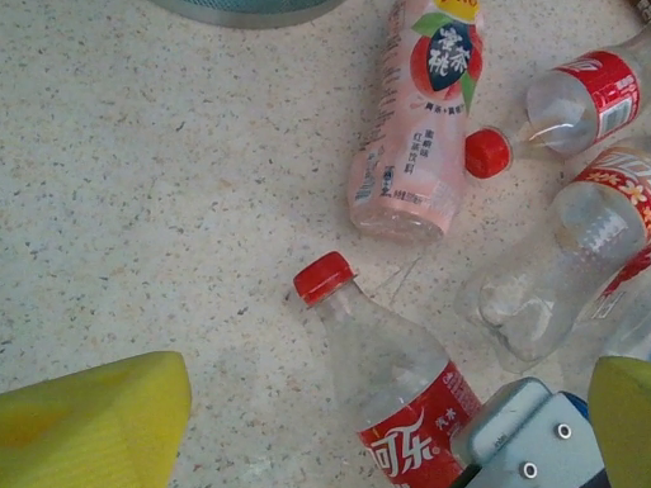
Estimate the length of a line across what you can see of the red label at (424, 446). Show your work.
Actual span ≈ 5.7 cm
Edges: (387, 476), (479, 403)
Span in pixels = √((479 − 387)² + (476 − 403)²) = 117 px
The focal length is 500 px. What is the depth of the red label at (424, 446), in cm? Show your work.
Distance = focal length × actual span ÷ span in pixels = 500 × 5.7 ÷ 117 = 24.4 cm
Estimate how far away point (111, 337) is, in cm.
25.6
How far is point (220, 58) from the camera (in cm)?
32.4
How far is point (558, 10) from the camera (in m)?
0.426
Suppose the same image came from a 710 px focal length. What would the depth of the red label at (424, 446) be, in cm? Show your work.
Distance = focal length × actual span ÷ span in pixels = 710 × 5.7 ÷ 117 = 34.6 cm
